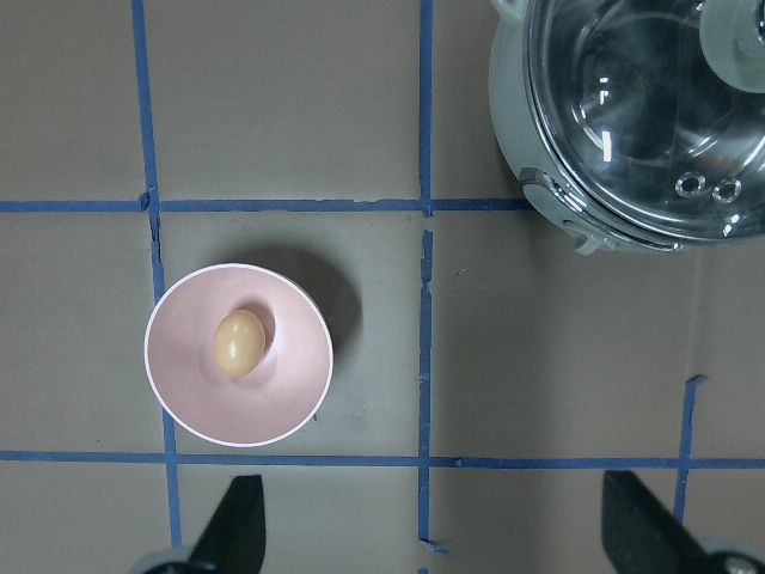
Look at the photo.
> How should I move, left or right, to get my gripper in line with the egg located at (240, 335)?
left
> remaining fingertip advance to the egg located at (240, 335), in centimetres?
30.2 centimetres
